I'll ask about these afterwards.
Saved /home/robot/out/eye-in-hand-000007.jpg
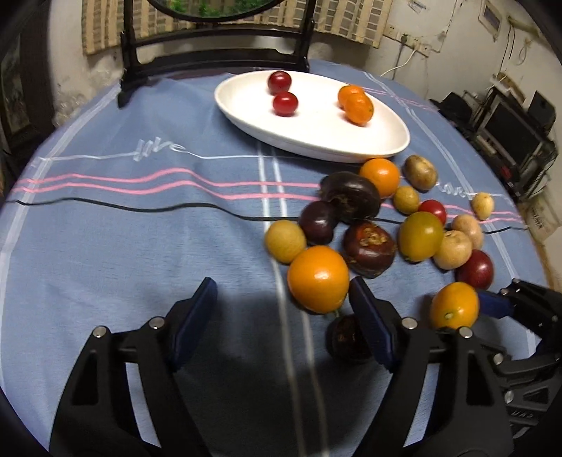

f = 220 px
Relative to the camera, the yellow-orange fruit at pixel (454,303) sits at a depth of 9.5 centimetres.
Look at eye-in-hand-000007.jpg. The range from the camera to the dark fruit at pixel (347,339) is 9.7 centimetres.
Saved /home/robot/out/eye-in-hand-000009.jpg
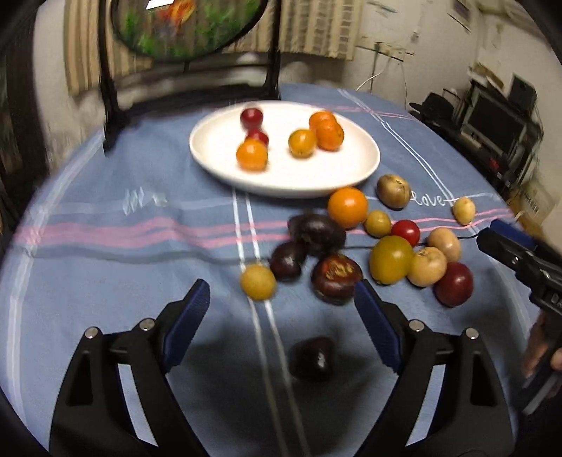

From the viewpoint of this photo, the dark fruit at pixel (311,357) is 11.1 centimetres away.
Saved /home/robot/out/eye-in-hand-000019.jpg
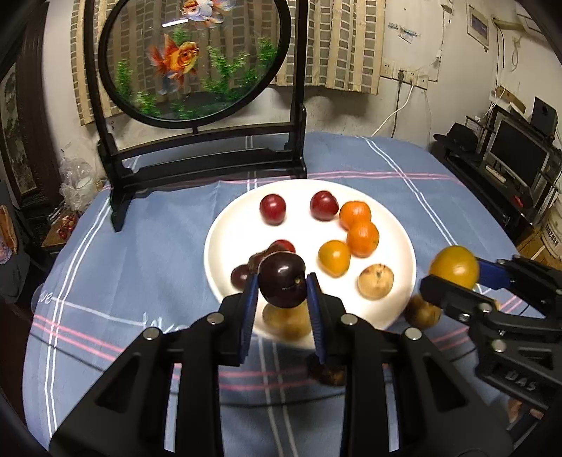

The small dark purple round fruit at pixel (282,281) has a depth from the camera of 10.9 centimetres.
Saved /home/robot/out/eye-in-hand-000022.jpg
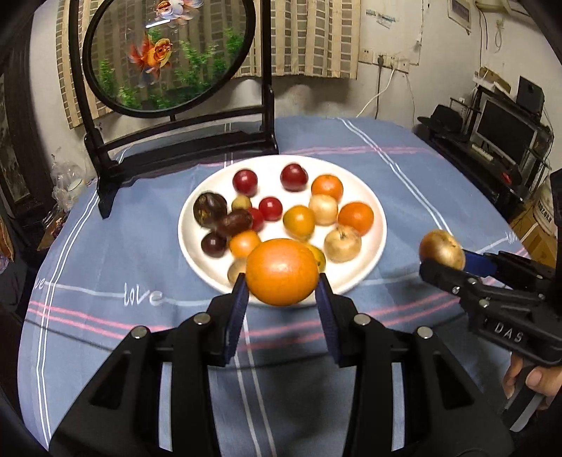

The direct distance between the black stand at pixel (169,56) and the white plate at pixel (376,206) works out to 38.8 centimetres.
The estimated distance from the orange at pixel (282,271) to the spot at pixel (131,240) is 26.7 centimetres.
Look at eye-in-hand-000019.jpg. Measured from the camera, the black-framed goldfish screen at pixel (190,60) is 22.7 centimetres away.
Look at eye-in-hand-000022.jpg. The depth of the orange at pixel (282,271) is 10.2 centimetres.
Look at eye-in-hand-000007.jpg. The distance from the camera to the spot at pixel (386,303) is 8.5 centimetres.
